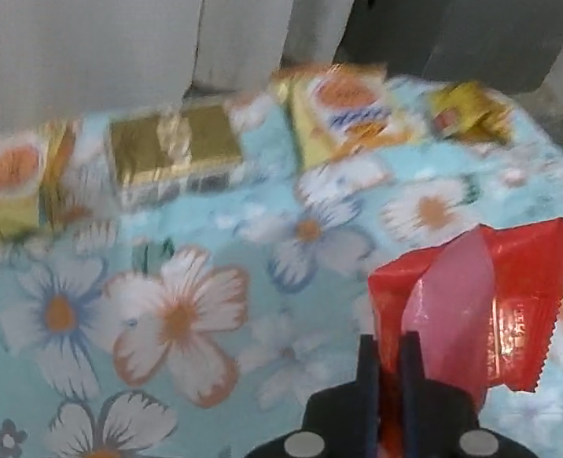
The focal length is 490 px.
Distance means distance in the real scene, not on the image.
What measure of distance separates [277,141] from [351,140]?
47 millimetres

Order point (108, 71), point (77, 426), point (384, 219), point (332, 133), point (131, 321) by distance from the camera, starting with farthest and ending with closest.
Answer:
point (108, 71)
point (332, 133)
point (384, 219)
point (131, 321)
point (77, 426)

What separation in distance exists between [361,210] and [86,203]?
0.493ft

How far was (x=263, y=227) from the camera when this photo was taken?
25.4 centimetres

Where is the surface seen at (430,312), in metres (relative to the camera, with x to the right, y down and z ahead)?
(0.038, 0.021, 0.119)

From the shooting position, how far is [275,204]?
265 millimetres

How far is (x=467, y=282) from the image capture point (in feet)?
0.40

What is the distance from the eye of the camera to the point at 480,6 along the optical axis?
0.90m

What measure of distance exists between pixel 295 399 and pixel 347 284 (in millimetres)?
63

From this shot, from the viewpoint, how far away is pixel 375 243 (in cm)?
24.7

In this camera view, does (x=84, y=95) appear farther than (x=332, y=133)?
Yes

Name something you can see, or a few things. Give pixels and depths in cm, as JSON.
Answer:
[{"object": "flowered tablecloth", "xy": [130, 335], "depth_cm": 20.9}, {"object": "red wrapper", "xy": [491, 312], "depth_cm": 12.4}]

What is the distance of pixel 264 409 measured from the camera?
0.20 meters

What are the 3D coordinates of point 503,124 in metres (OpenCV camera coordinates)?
(0.166, -0.081, 0.335)

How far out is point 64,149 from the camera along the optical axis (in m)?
0.27

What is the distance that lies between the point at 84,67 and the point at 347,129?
0.80 metres

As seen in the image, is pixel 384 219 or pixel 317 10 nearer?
pixel 384 219

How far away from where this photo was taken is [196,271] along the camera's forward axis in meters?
0.23
